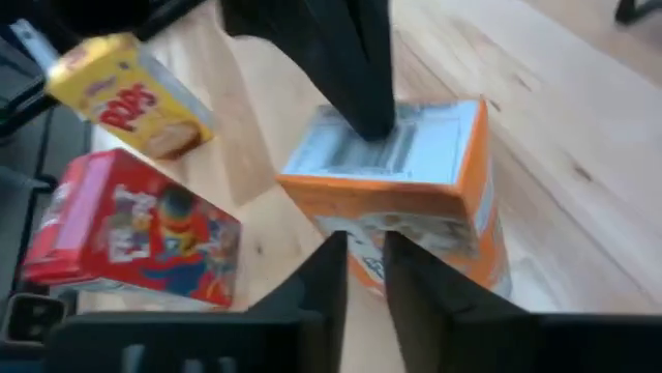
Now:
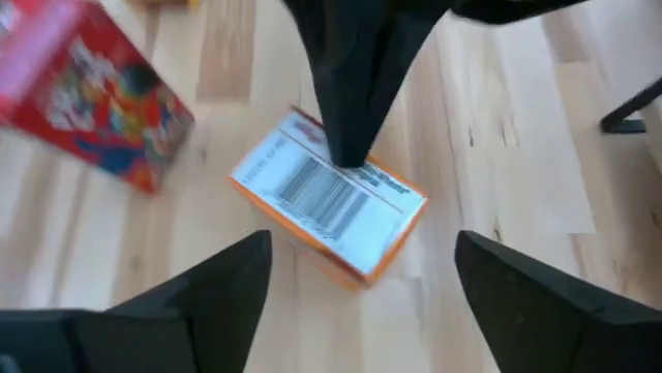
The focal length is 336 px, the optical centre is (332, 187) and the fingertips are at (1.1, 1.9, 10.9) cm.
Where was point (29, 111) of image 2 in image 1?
[91, 256]
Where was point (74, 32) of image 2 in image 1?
[112, 179]
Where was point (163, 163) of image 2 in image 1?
[229, 272]
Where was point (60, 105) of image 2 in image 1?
[116, 243]
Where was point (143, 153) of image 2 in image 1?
[204, 267]
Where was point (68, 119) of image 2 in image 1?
[127, 253]
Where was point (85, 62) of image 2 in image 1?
[129, 201]
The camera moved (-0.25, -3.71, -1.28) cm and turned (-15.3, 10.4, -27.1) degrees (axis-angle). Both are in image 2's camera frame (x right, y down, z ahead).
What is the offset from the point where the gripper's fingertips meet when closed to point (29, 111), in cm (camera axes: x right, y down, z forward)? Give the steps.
Match in image 1: (91, 256)
Lens distortion: small
Without the rotation = (91, 256) rotated by (15.3, -10.4, 27.1) degrees = (-8, 15)
Shift in y = 15 - 111 = -96 px
Pixels from centre = 15 - 187 = -172 px
Depth = (focal length × move down - pixels from centre × move ahead) / shift = (336 × (-3.71) - (-172) × (-1.28)) / (-96) = (-1246.56 - 220.16) / (-96) = -1466.72 / (-96) = 15.3 cm
Right of the camera ≈ -14.0 cm
Down from the camera ≈ -3.5 cm
Offset = (right, down, depth) - fingertips = (-14.0, -3.5, 15.3) - (1.1, 1.9, 10.9) = (-15.1, -5.4, 4.4) cm
Would the fingertips close on that exact spot? no
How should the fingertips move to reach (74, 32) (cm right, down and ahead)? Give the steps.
Match in image 1: (112, 179)
Lens distortion: small
Without the rotation = (112, 179) rotated by (15.3, -10.4, 27.1) degrees = (47, -64)
Shift in y = -64 - 32 = -96 px
Pixels from centre = -64 - 187 = -251 px
Depth = (focal length × move down - pixels from centre × move ahead) / shift = (336 × (-3.71) - (-251) × (-1.28)) / (-96) = (-1246.56 - 321.28) / (-96) = -1567.84 / (-96) = 16.3 cm
Right of the camera ≈ -12.6 cm
Down from the camera ≈ -7.7 cm
Offset = (right, down, depth) - fingertips = (-12.6, -7.7, 16.3) - (1.1, 1.9, 10.9) = (-13.7, -9.6, 5.4) cm
Would the fingertips close on that exact spot? no
